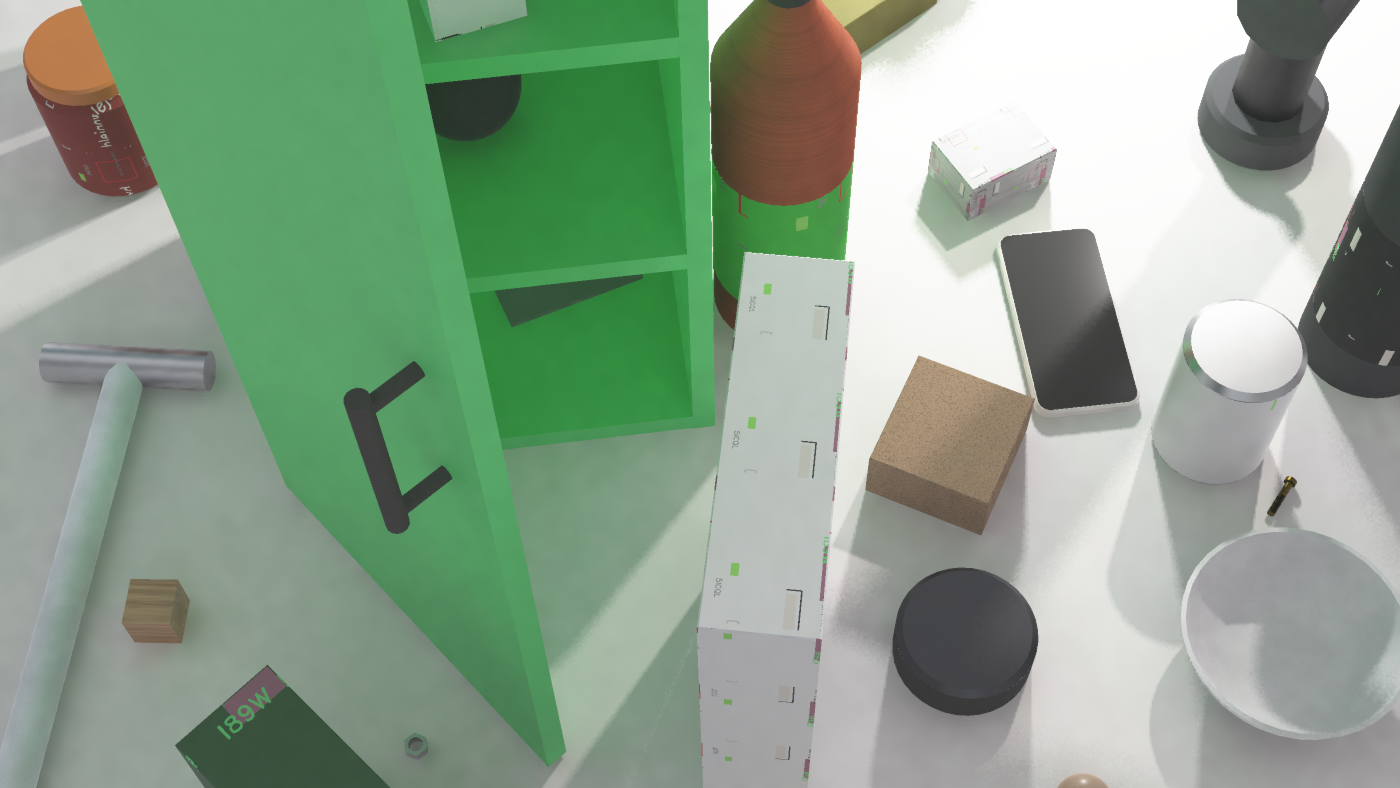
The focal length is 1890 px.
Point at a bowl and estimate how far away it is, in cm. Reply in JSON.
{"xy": [1294, 633], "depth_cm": 115.0}
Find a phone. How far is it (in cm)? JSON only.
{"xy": [1067, 323], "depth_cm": 126.5}
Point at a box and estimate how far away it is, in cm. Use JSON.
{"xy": [949, 444], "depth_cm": 117.9}
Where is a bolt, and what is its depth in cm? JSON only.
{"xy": [1282, 495], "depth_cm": 119.7}
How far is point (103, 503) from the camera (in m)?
1.192
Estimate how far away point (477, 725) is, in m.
1.132
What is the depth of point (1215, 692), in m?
1.088
